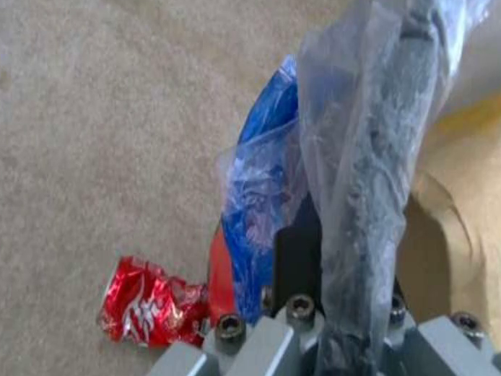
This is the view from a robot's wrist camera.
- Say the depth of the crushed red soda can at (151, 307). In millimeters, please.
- About 339 millimeters
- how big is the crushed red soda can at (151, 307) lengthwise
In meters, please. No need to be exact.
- About 0.09 meters
